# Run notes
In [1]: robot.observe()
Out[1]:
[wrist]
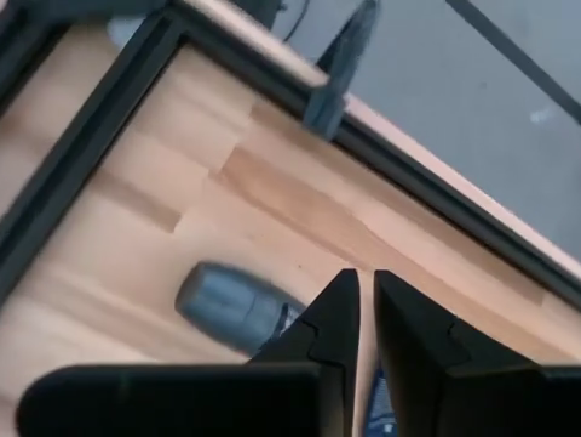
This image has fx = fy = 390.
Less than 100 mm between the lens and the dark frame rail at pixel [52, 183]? no
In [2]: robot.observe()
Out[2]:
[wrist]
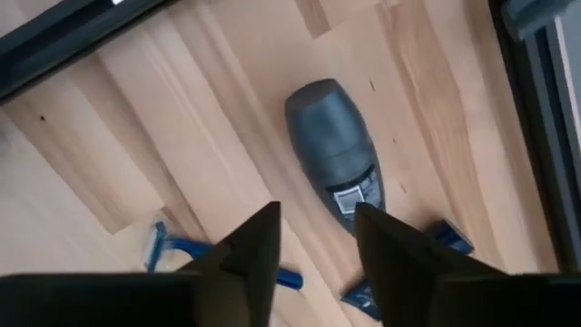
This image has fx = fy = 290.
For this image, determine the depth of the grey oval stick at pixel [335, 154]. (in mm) about 159 mm
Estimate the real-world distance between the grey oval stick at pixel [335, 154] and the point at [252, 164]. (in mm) about 64 mm
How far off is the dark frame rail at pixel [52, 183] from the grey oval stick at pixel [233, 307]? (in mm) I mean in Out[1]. about 116 mm
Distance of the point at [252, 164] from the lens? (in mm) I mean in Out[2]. about 198 mm
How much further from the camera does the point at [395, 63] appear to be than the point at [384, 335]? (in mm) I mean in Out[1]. about 1141 mm
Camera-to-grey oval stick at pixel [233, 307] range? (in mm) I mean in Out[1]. about 219 mm
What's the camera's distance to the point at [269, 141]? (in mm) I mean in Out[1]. about 269 mm
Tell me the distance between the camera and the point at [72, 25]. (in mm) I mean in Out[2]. about 149 mm
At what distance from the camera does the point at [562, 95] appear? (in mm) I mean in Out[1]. about 1407 mm
